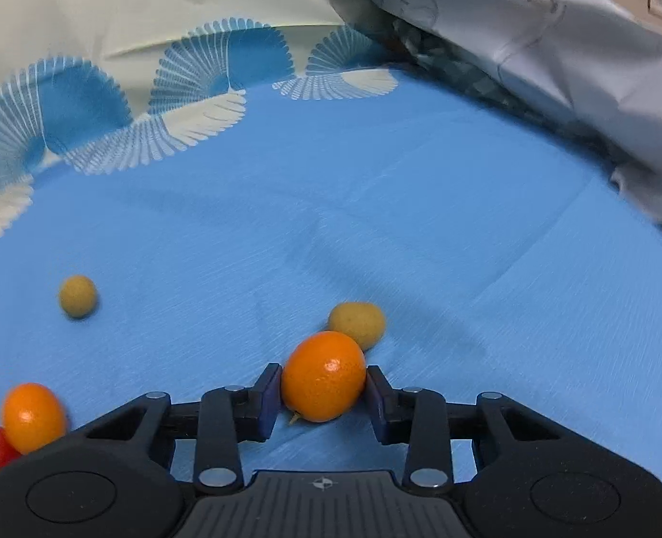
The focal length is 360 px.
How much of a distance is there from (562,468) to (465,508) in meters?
0.023

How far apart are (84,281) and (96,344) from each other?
1.71 inches

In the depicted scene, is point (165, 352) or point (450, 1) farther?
point (450, 1)

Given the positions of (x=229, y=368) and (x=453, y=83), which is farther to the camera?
(x=453, y=83)

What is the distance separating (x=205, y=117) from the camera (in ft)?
1.353

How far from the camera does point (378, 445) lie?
0.133m

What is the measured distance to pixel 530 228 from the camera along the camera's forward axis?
0.254 m

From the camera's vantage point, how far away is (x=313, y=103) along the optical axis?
1.486 feet

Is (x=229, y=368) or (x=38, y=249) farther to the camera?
(x=38, y=249)

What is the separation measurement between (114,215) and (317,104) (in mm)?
302

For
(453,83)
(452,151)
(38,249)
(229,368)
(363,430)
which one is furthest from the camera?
(453,83)

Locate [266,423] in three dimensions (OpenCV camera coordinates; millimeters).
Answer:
(-18, 44, 95)

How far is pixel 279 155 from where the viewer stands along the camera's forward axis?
331 millimetres

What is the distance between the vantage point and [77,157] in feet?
1.164

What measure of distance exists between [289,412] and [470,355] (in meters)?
0.092

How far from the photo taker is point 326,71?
1.961 feet

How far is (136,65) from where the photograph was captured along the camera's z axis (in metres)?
0.386

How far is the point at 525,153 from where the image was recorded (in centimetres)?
37.7

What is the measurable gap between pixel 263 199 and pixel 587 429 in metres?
0.263

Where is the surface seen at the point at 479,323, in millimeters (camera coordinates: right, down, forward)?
(80, 29, 180)

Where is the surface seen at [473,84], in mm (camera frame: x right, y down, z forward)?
(247, -322, 529)

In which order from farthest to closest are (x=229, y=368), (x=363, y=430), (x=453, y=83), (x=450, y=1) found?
(x=453, y=83)
(x=450, y=1)
(x=229, y=368)
(x=363, y=430)

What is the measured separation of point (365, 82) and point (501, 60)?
226 mm
